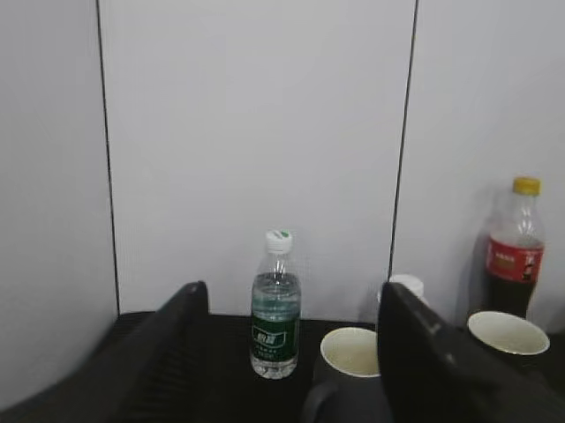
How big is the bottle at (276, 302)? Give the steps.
True span: about 17.4 cm
Endpoints: (275, 378), (277, 230)
Span in pixels = sqrt((277 - 275)^2 + (378 - 230)^2) = 148 px
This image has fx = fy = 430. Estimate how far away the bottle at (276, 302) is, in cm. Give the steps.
Distance = focal length * true span / span in pixels = 430 * 17.4 / 148 = 50.6 cm
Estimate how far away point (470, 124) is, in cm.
57.1
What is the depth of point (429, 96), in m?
0.564
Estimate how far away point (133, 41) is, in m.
0.568
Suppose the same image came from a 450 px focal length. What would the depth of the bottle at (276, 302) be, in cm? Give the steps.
Distance = focal length * true span / span in pixels = 450 * 17.4 / 148 = 52.9 cm
